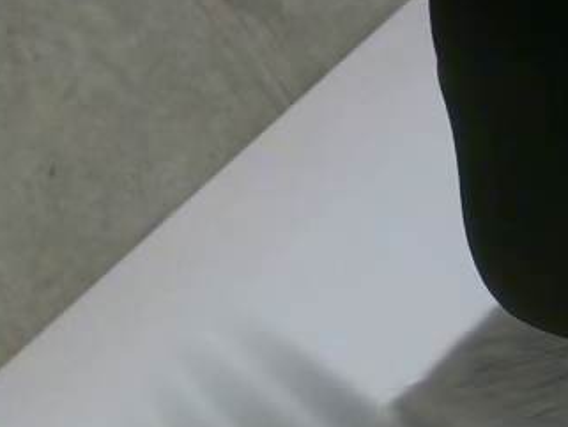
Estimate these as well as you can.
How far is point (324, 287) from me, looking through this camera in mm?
Looks like 436 millimetres.
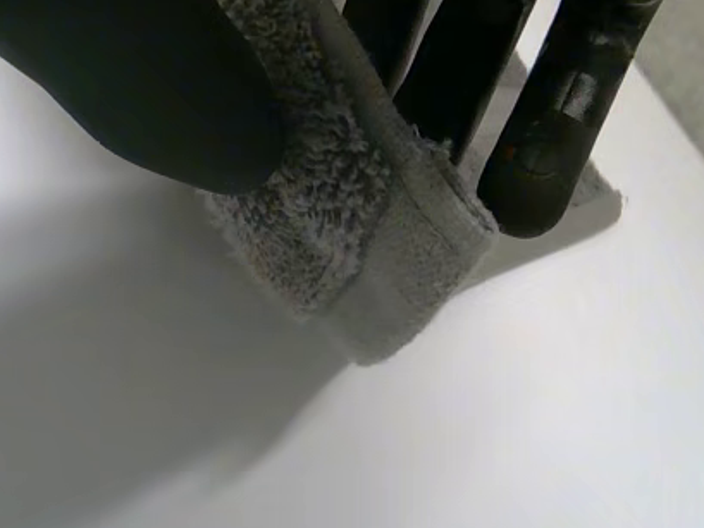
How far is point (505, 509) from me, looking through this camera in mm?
Looks like 282 millimetres.
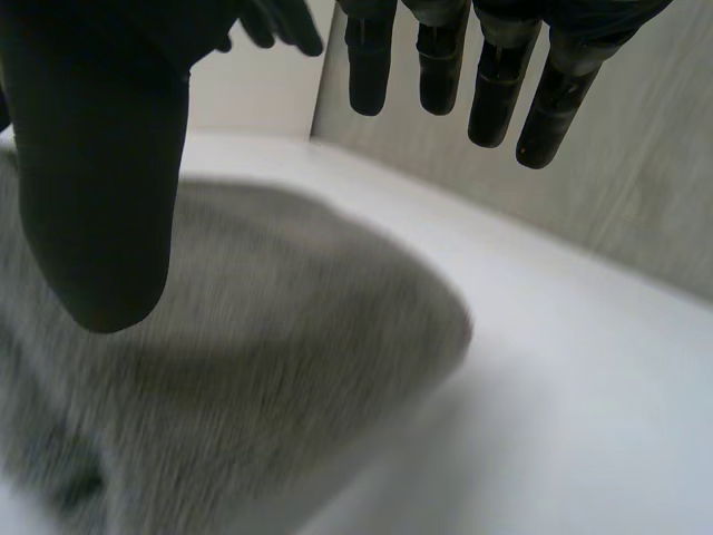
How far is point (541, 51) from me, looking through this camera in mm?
Looks like 582 millimetres.
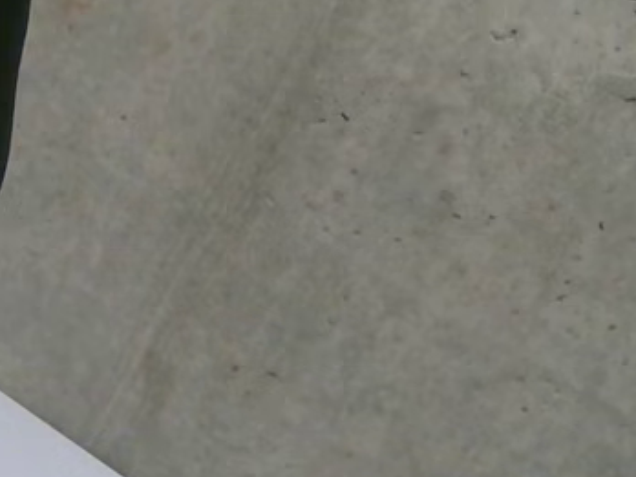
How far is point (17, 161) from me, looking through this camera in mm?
Looks like 791 millimetres.
